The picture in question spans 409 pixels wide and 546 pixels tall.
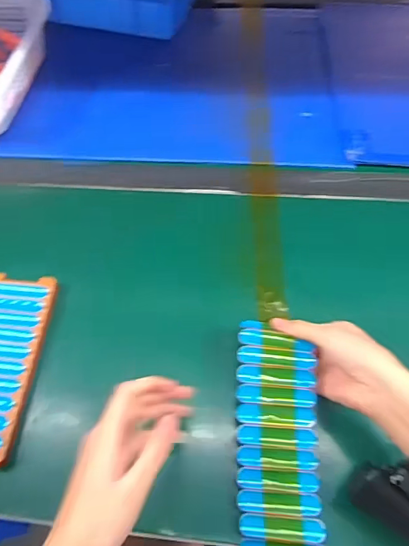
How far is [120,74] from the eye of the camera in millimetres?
644

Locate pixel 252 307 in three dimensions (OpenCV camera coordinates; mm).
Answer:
(48, 34, 437)

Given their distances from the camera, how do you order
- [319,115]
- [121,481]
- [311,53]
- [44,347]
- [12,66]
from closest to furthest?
[121,481] → [44,347] → [12,66] → [319,115] → [311,53]

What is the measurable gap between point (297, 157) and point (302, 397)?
30.4 cm

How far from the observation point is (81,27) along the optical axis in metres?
0.652

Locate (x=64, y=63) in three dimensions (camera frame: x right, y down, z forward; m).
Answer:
(-0.229, -0.341, 0.632)

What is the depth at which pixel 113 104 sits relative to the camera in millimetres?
622

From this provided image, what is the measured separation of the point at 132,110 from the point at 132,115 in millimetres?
11

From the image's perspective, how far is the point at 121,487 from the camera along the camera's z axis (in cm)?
26.2

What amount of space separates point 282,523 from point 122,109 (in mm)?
560

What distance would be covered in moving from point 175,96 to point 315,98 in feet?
0.679

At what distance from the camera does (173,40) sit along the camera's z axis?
66.4 cm

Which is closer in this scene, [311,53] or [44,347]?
[44,347]

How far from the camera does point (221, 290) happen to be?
437 millimetres

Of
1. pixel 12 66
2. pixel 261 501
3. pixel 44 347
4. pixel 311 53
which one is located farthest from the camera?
pixel 311 53

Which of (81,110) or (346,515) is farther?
(81,110)

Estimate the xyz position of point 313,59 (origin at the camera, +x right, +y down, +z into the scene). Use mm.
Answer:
(168, -333, 636)

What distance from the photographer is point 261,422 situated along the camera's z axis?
35.7 cm

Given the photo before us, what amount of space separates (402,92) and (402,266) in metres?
0.272

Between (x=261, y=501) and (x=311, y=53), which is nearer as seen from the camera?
(x=261, y=501)

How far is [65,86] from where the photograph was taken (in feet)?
2.036

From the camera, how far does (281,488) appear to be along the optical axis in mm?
342

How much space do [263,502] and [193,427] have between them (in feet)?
0.325
